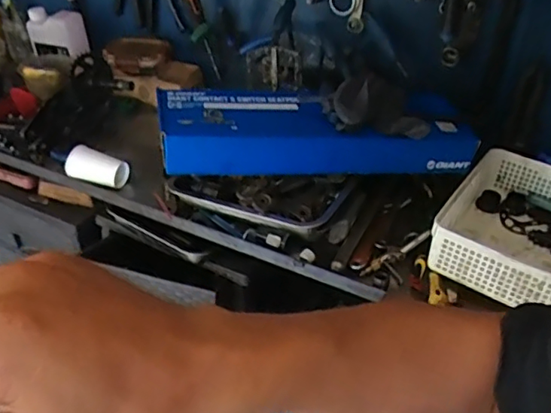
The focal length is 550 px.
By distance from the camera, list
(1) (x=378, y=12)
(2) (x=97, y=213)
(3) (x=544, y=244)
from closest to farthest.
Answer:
(3) (x=544, y=244)
(1) (x=378, y=12)
(2) (x=97, y=213)

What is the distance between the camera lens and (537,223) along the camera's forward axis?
0.940m

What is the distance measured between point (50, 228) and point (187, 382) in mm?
1037

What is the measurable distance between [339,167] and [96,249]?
0.549 m

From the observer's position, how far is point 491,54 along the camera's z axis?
0.974 metres

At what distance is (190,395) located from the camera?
0.215m

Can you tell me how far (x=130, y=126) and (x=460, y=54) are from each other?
0.734 metres

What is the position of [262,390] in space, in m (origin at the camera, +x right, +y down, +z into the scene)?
(-0.006, 0.080, 0.240)

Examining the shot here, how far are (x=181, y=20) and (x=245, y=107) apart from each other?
1.476 feet

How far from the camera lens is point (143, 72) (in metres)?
1.220

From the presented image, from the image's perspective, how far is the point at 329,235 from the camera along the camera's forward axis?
0.901 m

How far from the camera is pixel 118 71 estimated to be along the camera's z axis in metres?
1.212

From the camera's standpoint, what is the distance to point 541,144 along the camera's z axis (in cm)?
102.4

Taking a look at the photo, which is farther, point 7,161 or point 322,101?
point 7,161

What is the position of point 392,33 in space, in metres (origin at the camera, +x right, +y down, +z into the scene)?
(0.214, -0.317, 0.990)

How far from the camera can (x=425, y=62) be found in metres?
1.000

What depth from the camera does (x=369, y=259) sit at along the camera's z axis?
33.81 inches

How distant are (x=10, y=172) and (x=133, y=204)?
14.98 inches

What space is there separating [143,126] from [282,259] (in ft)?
1.826

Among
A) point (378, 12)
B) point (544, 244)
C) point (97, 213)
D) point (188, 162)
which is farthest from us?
point (97, 213)

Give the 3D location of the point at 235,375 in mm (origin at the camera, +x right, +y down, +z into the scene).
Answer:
(-17, 71, 231)

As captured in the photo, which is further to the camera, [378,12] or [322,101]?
[378,12]

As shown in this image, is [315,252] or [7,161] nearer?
[315,252]
